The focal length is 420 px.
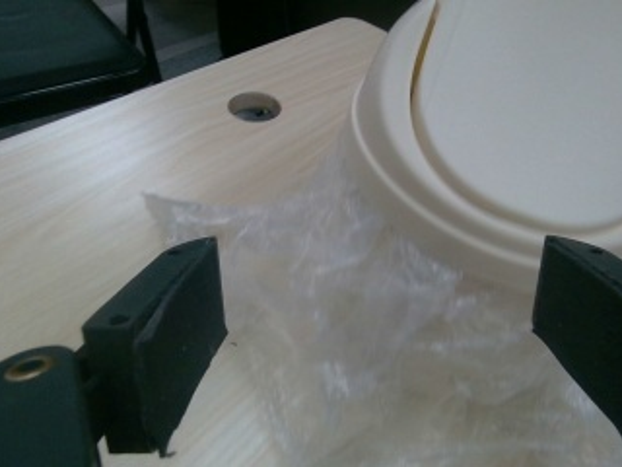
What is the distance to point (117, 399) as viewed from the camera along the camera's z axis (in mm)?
67

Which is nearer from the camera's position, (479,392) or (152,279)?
(152,279)

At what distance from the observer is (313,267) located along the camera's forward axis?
0.163 m

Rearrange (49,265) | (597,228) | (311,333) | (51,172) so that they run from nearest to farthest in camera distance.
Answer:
(597,228)
(311,333)
(49,265)
(51,172)

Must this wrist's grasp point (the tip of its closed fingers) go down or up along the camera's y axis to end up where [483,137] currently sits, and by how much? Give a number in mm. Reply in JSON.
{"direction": "up", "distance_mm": 40}

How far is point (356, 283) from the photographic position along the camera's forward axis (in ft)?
0.510

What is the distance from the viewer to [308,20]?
4.269 feet

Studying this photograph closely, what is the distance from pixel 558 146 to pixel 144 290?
13.4 cm

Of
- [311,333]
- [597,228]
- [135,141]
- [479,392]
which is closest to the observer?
[597,228]

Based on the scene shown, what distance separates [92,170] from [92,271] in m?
0.096

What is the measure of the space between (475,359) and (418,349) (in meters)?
0.025

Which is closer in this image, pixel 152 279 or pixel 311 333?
pixel 152 279

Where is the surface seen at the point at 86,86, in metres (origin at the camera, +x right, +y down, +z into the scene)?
(-0.421, -0.276, 0.819)

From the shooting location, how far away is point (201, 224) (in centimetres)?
26.6

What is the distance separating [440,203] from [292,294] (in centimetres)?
6.8

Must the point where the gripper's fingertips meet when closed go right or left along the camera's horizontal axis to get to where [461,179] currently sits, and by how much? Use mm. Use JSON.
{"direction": "right", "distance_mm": 32}

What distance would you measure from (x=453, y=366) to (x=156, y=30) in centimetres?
184.7

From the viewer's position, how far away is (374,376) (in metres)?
0.163

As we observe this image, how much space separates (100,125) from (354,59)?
0.920ft

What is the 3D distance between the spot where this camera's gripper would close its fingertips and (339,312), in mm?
51

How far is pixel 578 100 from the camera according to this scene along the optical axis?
0.449 feet

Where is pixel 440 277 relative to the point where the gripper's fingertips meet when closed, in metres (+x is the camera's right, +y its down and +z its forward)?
(0.029, 0.008, 0.034)

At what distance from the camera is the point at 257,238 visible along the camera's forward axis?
0.655 ft

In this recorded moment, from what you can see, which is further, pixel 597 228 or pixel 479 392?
pixel 479 392

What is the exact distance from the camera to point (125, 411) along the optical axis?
0.067 meters

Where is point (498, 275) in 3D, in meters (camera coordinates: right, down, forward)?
(0.064, 0.014, 0.140)

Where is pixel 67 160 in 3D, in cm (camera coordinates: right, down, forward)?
(-18.5, -5.5, 33.2)
